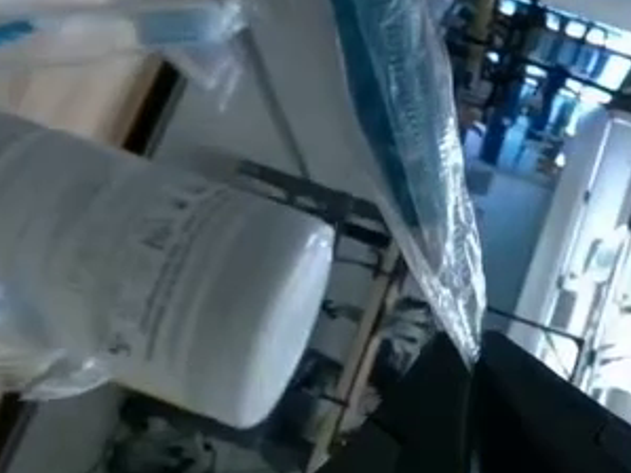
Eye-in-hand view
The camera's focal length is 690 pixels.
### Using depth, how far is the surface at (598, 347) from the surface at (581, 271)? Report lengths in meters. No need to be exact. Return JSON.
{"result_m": 0.57}

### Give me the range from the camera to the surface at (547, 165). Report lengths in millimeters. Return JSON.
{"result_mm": 4798}

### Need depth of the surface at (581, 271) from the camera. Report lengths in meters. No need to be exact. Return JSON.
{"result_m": 4.82}

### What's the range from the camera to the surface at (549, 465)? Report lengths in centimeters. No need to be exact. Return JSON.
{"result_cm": 7}

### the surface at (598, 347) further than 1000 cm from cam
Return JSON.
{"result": false}

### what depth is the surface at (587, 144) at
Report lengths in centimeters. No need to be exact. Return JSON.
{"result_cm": 476}

